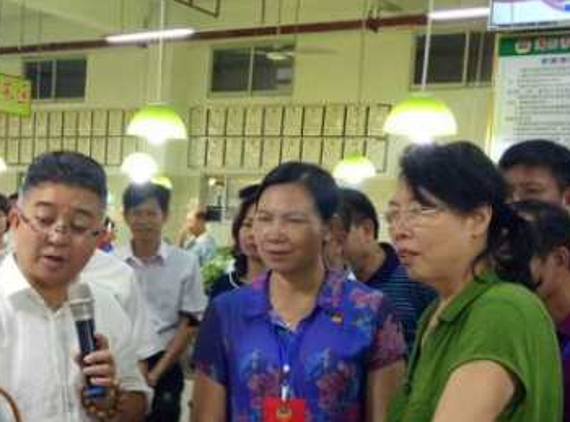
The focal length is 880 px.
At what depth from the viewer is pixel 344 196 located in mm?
4224

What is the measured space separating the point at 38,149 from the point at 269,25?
4687 mm

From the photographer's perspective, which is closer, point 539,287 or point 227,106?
point 539,287

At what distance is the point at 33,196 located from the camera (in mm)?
2112

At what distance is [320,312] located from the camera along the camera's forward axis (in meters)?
2.58

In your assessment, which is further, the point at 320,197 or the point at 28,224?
the point at 320,197

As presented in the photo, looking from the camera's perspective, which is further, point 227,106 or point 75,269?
point 227,106

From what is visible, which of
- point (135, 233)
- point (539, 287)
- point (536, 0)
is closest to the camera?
point (539, 287)

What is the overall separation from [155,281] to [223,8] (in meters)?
9.14

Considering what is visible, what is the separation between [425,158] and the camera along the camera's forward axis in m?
2.07

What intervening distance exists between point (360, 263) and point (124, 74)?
35.6 ft

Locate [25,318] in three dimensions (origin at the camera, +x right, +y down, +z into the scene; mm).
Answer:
(-670, 275, 2201)

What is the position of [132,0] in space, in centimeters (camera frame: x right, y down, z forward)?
(-229, -313, 1334)

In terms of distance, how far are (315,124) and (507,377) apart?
11585 millimetres

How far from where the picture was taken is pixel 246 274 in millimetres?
5239

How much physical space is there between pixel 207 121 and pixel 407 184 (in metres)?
12.2

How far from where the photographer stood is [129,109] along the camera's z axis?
14.3m

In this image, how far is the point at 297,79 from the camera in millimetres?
13387

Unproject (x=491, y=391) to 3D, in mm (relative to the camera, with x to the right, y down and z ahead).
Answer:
(412, 370, 1850)

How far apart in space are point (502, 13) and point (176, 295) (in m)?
2.28

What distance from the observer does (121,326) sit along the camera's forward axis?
99.0 inches

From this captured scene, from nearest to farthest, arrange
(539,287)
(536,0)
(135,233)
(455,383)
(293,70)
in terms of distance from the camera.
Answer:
(455,383) < (539,287) < (536,0) < (135,233) < (293,70)

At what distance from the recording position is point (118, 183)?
1481 centimetres
